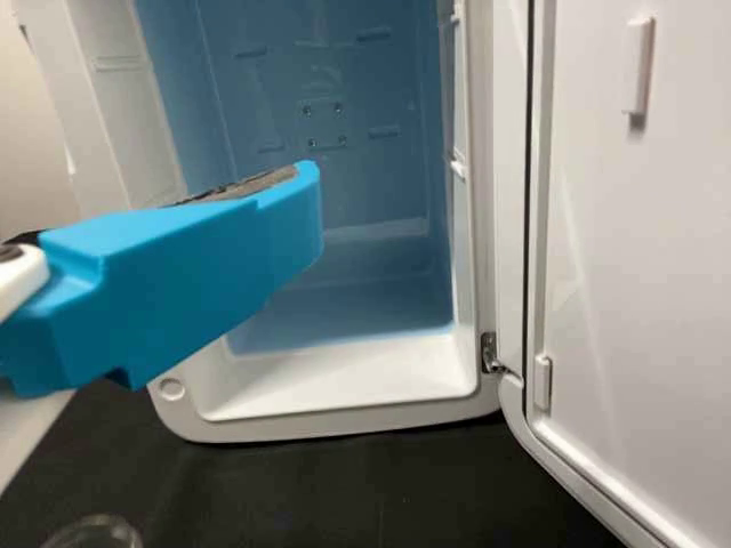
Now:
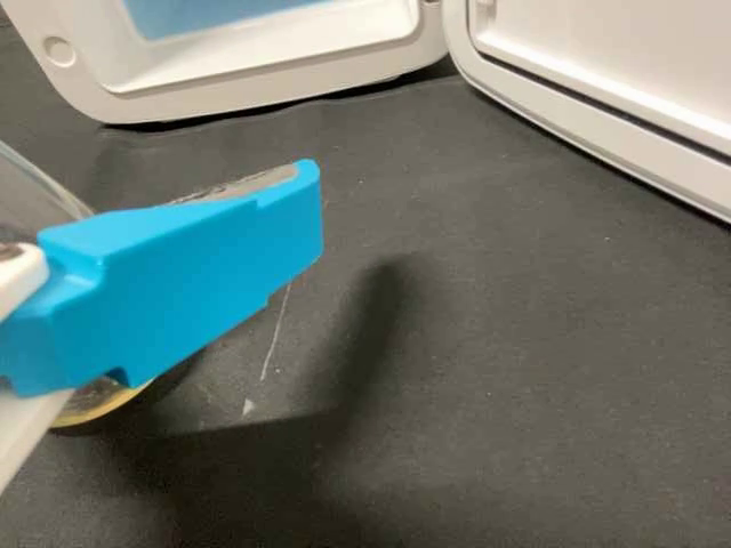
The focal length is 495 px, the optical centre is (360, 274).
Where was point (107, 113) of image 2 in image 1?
[197, 434]
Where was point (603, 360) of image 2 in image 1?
out of view
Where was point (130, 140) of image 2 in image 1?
[213, 458]
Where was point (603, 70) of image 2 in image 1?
[655, 507]
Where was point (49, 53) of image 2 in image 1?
[162, 389]
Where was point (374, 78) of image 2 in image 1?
[434, 422]
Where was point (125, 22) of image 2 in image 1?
[222, 348]
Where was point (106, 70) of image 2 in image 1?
[204, 400]
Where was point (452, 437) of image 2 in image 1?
out of view
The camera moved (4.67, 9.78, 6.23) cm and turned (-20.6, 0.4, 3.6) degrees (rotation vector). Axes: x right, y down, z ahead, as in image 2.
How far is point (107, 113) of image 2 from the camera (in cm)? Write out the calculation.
In image 1: (197, 434)
Lens distortion: small
With the camera's turn undone = (197, 434) rotated by (20.6, -0.4, -3.6) degrees = (206, 260)
Shift in y = 260 - 113 = 147 px
Pixels from centre = 260 - 274 = -14 px
Depth = (focal length * move down - pixels from centre * move ahead) / shift = (495 * 9.78 - (-14) * 6.23) / 147 = (4841.1 - (-87.22)) / 147 = 4928.32 / 147 = 33.5 cm
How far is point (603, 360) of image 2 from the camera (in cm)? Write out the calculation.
In image 1: out of view, so can't triangulate
Depth: about 16.9 cm
